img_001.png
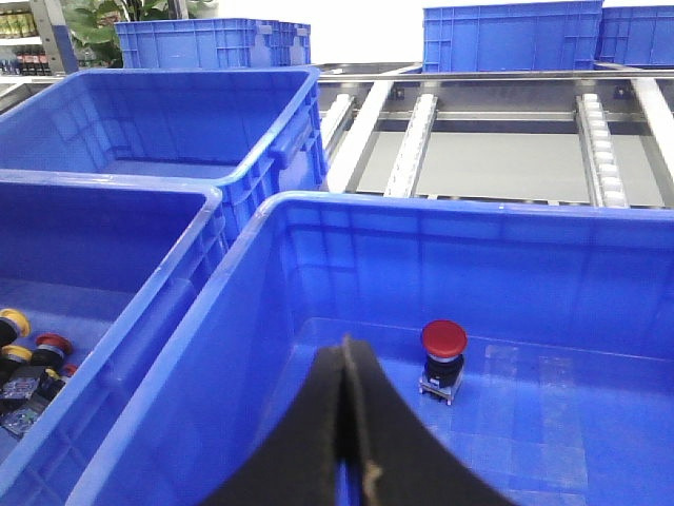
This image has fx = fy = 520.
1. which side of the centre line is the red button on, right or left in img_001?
right
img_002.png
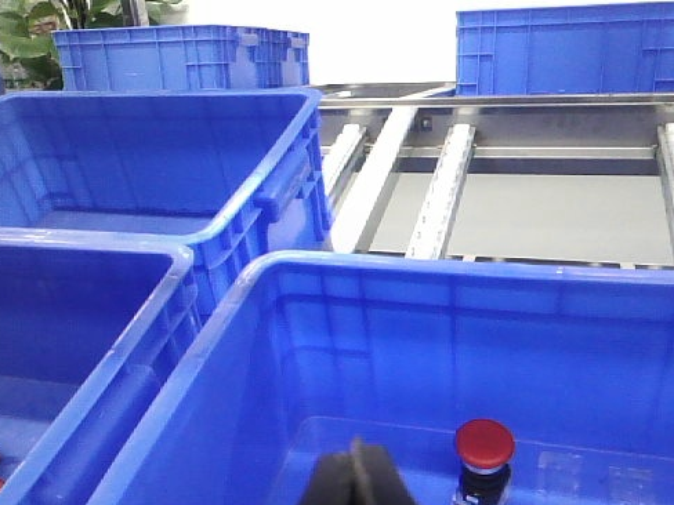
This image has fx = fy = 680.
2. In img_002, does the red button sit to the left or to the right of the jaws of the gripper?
right
